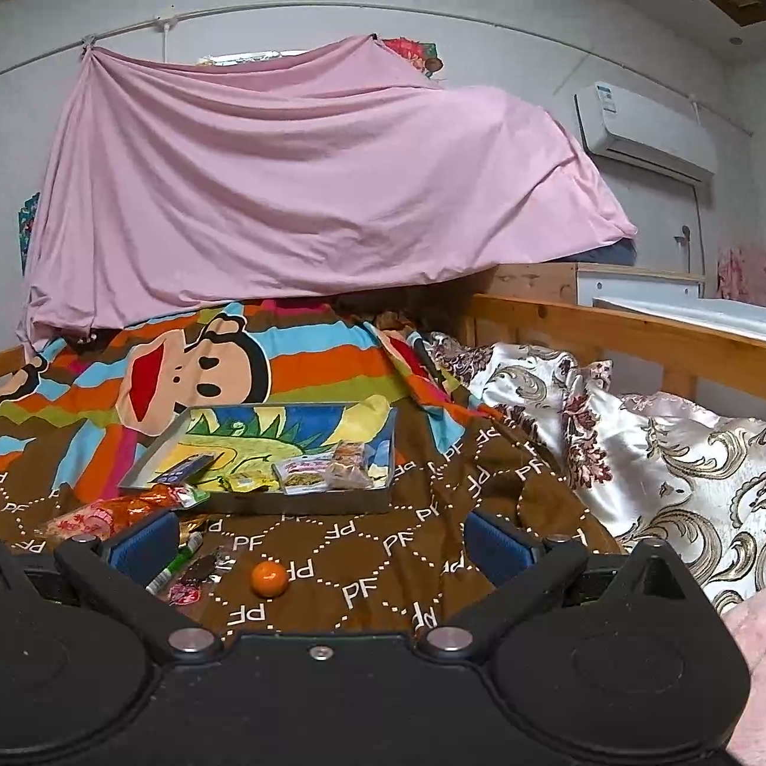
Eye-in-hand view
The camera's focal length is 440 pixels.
To fit around the small orange, the fingers should spread 36 millimetres.
The floral satin quilt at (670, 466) lies at roughly 292 millimetres from the camera.
